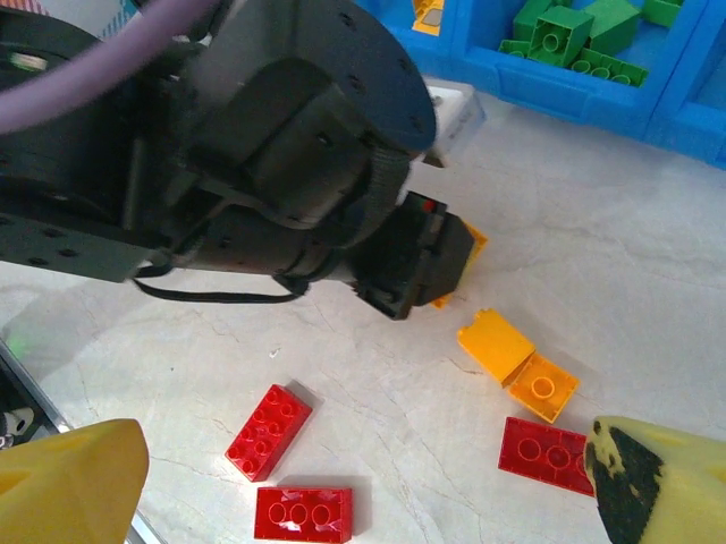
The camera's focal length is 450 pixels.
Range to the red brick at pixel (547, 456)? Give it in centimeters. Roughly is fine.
About 26 cm.

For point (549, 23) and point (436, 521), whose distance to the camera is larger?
Point (549, 23).

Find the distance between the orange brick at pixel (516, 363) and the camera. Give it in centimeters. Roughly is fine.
About 28 cm.

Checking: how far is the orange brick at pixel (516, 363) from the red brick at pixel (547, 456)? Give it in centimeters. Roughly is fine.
About 6 cm.

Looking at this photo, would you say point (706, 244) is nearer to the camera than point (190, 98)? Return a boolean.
False

